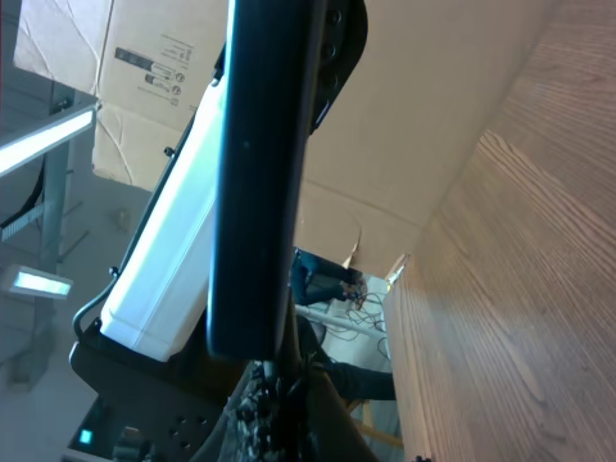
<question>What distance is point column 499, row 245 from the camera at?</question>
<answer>56.0 centimetres.</answer>
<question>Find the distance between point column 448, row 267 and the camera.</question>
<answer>67.0 centimetres.</answer>
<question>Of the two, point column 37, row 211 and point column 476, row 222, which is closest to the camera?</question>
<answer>Point column 476, row 222.</answer>
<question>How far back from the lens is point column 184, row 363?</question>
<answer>28.1 centimetres.</answer>
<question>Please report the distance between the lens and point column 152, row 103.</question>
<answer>77.7 centimetres.</answer>
